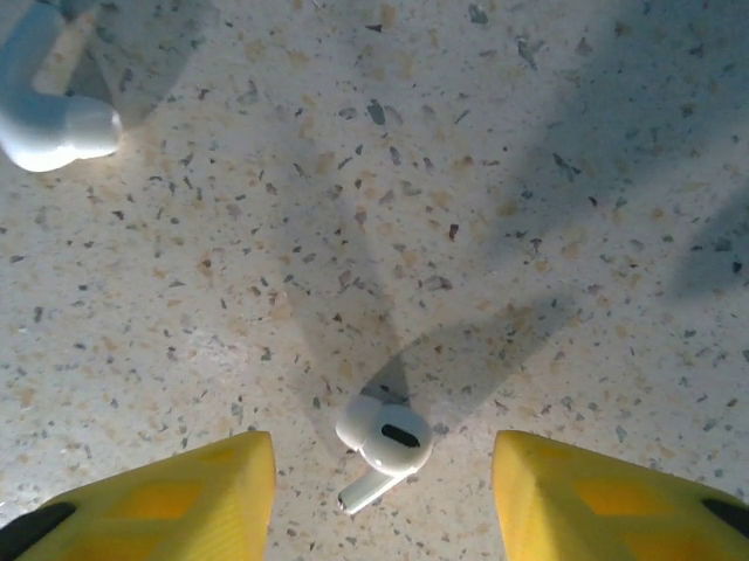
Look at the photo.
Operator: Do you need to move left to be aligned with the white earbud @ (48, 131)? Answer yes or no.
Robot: yes
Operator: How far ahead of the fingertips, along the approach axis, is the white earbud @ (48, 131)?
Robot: About 25 mm along the axis.
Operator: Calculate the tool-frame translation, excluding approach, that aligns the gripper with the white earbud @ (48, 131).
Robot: The gripper should go 66 mm left and 60 mm up.
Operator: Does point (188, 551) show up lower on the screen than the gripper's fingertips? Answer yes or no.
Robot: Yes.
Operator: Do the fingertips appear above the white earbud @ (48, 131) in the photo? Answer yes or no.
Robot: No.
